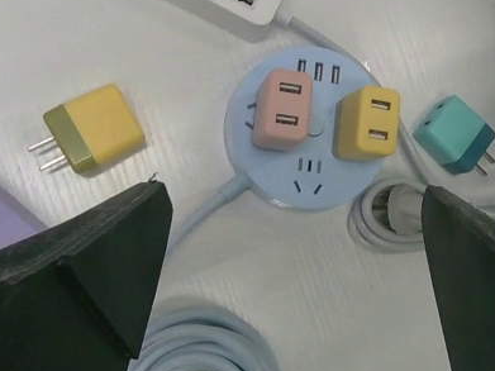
If the round light-blue power hub were pushed straight away from the teal charger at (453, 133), which way would it move from the camera's view, left or right? Format: JSON
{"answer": "left"}
From the camera's viewpoint, on which side of the teal charger is the round light-blue power hub located: right or left? Format: JSON
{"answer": "left"}
